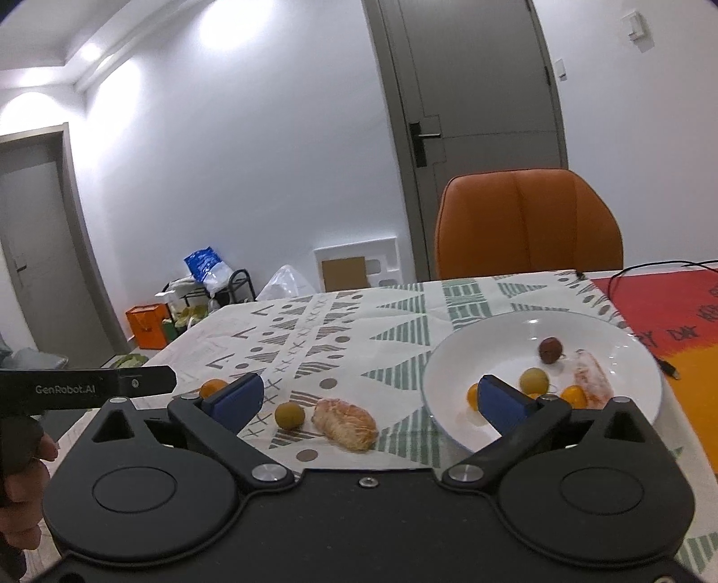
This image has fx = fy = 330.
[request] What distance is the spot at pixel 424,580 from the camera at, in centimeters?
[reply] Estimated at 3.3 cm.
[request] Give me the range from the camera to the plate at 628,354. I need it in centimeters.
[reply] It's 22.9 cm away.
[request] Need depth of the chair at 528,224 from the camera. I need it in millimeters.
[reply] 736 mm or so.
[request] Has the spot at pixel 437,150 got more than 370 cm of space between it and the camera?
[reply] no
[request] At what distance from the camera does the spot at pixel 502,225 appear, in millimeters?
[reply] 730 mm, roughly.
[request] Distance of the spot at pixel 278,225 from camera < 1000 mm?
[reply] no
